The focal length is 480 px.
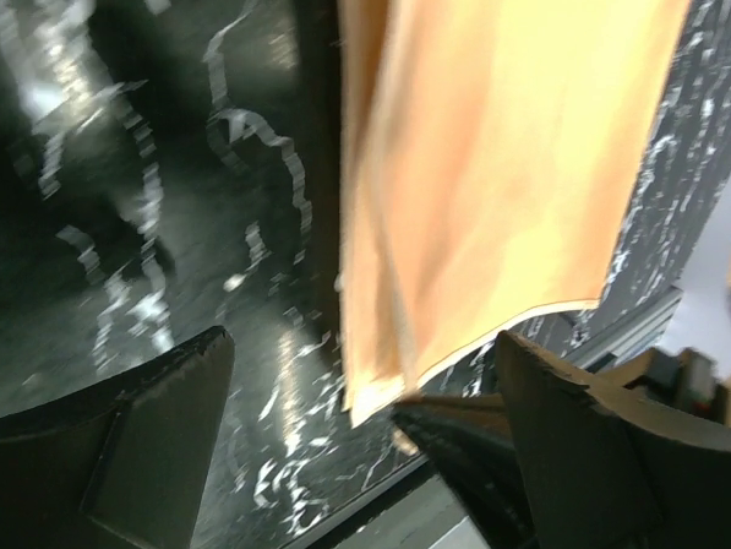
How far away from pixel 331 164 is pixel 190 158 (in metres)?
0.055

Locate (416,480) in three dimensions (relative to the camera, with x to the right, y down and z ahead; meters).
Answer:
(0.041, 0.166, 0.382)

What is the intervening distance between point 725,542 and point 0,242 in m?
0.162

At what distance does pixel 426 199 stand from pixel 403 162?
2.7cm

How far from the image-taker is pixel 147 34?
0.126 metres

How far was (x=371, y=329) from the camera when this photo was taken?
0.243 m

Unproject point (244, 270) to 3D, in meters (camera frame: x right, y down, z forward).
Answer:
(-0.046, -0.002, 0.180)

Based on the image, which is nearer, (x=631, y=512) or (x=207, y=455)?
(x=631, y=512)

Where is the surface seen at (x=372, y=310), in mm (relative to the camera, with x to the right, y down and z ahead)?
(4, 18, 236)

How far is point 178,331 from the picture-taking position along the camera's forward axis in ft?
0.571

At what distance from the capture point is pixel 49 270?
0.450 feet

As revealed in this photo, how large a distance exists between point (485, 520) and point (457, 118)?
6.98 inches

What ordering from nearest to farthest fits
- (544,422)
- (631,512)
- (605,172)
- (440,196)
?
1. (631,512)
2. (544,422)
3. (440,196)
4. (605,172)

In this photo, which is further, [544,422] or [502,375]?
[502,375]

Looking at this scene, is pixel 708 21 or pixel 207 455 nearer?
pixel 207 455

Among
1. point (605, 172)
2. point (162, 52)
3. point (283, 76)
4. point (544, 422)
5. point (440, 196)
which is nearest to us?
point (544, 422)

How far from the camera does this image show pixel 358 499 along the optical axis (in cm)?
33.1

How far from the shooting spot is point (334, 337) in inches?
9.13

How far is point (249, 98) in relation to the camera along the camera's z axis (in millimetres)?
151

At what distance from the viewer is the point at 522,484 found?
0.191m

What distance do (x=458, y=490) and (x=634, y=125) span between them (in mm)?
266

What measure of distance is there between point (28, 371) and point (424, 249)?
170 millimetres

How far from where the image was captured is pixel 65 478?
6.8 cm
